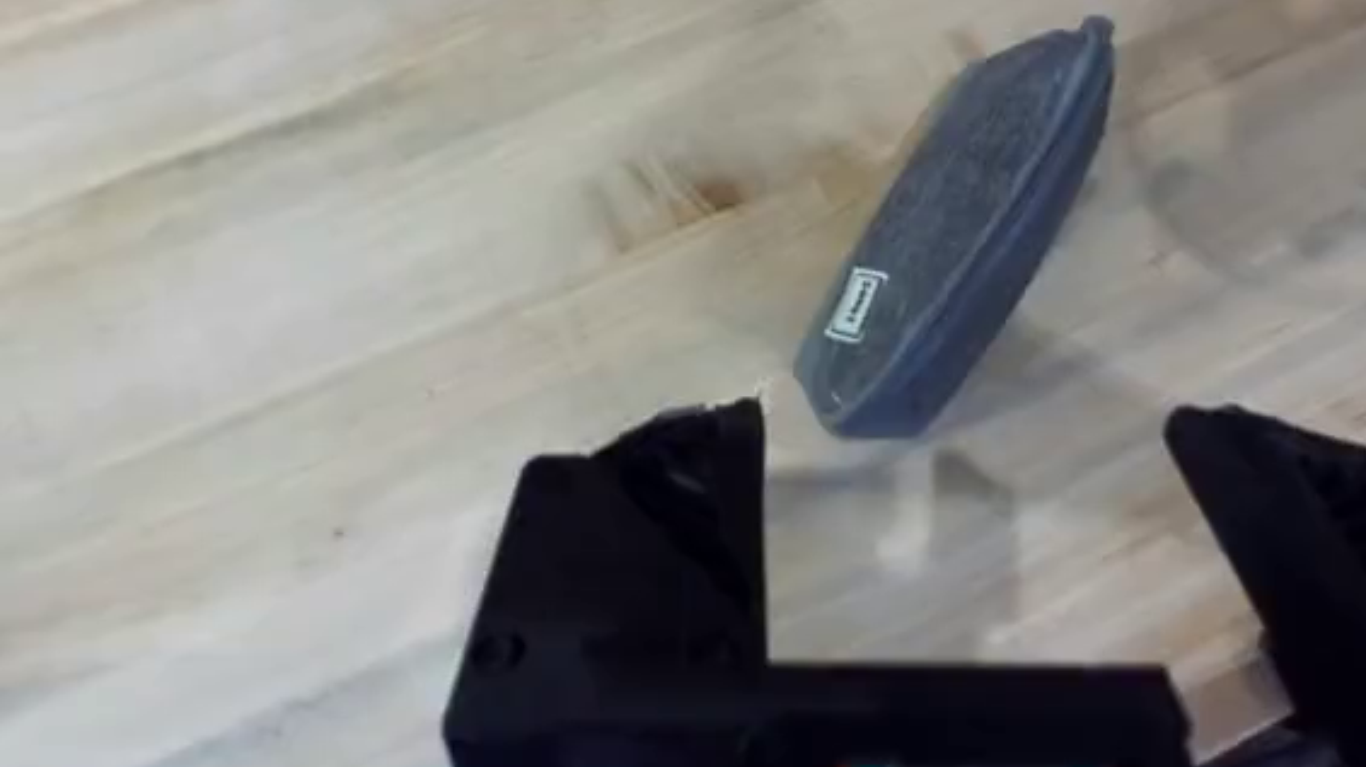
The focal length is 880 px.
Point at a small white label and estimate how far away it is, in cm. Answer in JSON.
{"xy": [847, 327], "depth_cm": 40.6}
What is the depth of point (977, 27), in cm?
49.6
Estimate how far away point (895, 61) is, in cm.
48.9
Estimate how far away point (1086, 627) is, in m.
0.446
